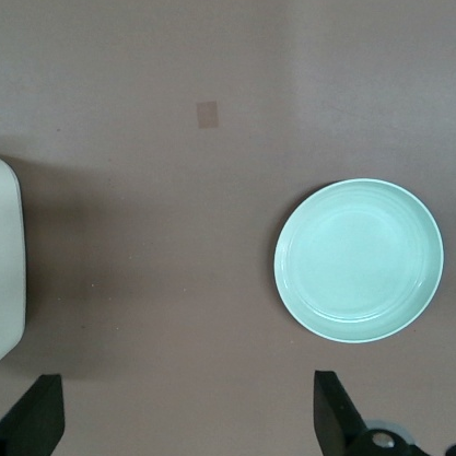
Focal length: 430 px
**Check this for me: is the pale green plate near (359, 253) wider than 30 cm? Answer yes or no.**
No

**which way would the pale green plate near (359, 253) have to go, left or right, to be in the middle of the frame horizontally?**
Left

